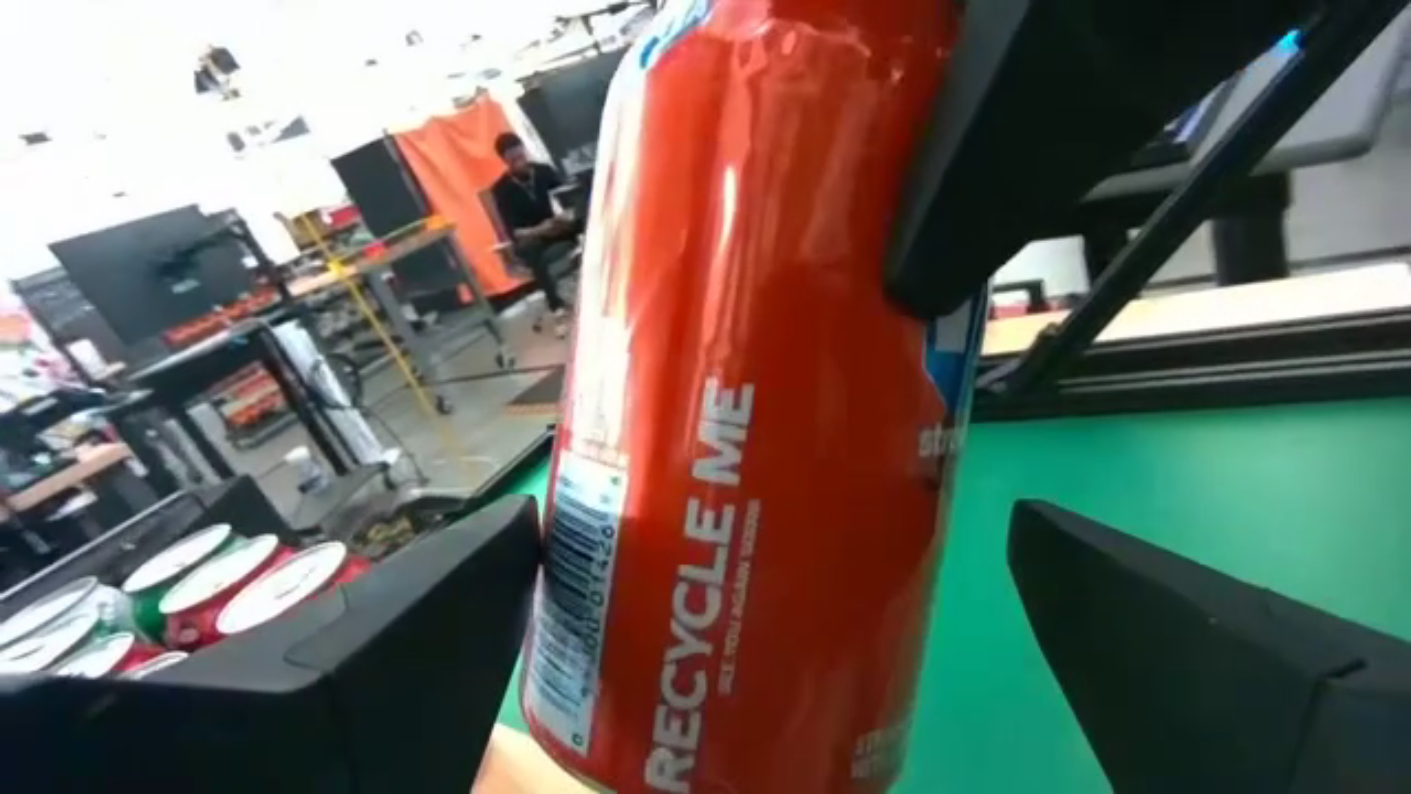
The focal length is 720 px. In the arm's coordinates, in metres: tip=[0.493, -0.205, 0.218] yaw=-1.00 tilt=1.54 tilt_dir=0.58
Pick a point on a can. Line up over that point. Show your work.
Can: at (759, 398)
Spot straight below the gripper: below the picture
Error right in the picture: about 0.004 m
Error up in the picture: about -0.014 m (measured in the arm's xy plane; from this camera angle, the point appears above the landing spot)
Picture right, in the arm's axes = (cos(yaw), sin(yaw)) = (cos(-1.00), sin(-1.00)) = (0.540, -0.841)
Picture up, in the arm's axes = (-sin(yaw), cos(yaw)) = (0.841, 0.540)
Move = error right * picture right + error up * picture up = 0.004 * (0.540, -0.841) + (-0.014) * (0.841, 0.540) = (-0.010, -0.011) m
Target = tip + move = (0.493, -0.205) + (-0.010, -0.011) = (0.483, -0.216) m
Distance to move = sqrt((-0.010)^2 + (-0.011)^2) = 0.015 m
Already lined up (within 0.02 m)? 0.015 < 0.02, so yes
